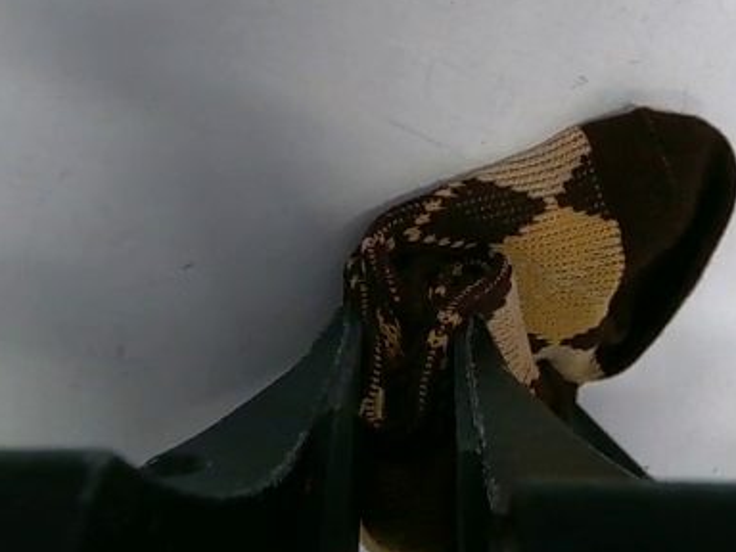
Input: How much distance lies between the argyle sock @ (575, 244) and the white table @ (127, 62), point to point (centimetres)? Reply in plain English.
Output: The real-world distance between the argyle sock @ (575, 244) and the white table @ (127, 62) is approximately 9.4 centimeters.
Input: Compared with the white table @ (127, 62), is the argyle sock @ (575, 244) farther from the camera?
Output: yes
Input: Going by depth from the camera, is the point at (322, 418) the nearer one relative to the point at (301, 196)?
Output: yes
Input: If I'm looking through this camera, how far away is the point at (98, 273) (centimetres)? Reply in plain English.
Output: From where the picture was taken, the point at (98, 273) is about 13.7 centimeters away.
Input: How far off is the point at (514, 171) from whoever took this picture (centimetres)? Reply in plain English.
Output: The picture puts the point at (514, 171) at a depth of 15.7 centimeters.
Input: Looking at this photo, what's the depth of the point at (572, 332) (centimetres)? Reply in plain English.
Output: Measured from the camera, the point at (572, 332) is 16.6 centimeters away.
